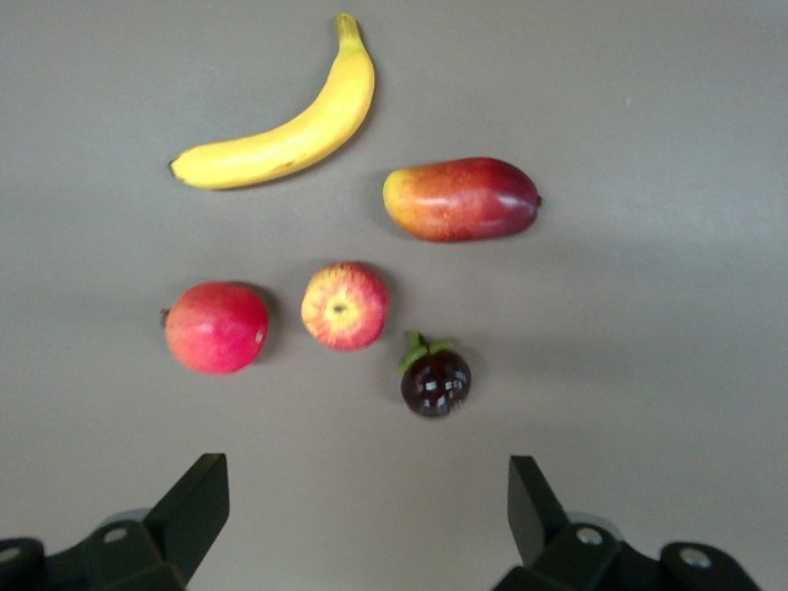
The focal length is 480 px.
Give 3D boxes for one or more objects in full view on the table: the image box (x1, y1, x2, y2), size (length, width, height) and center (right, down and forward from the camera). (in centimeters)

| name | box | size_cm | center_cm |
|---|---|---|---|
| red apple | [164, 282, 268, 374] | [7.2, 7.2, 7.2] | [-14.1, 2.3, 40.2] |
| yellow banana | [170, 14, 374, 190] | [18.4, 7.8, 3.8] | [-8.6, -13.5, 38.8] |

